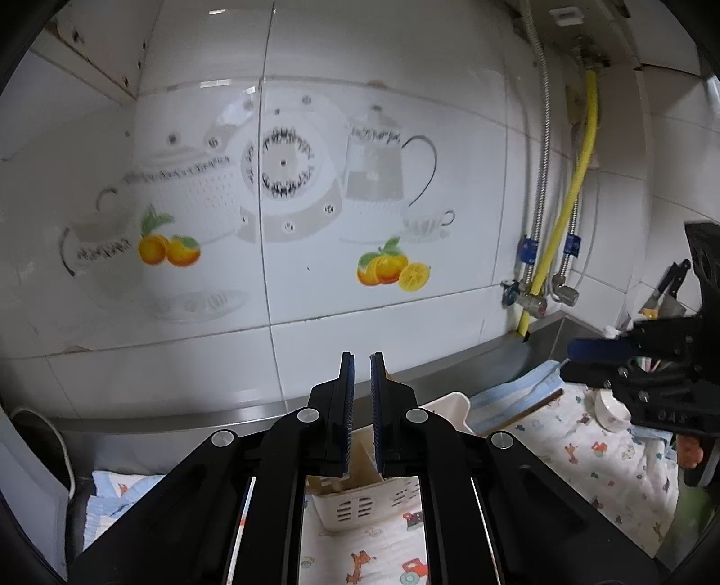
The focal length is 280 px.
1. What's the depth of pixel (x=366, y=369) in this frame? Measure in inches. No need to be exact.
14
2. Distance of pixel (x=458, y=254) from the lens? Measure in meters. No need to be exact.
0.36
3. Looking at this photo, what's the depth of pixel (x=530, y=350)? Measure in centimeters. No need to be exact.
52
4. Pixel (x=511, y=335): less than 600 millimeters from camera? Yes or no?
yes
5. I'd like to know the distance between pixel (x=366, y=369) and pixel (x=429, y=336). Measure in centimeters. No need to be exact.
10
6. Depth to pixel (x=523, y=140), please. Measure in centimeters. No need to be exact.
33
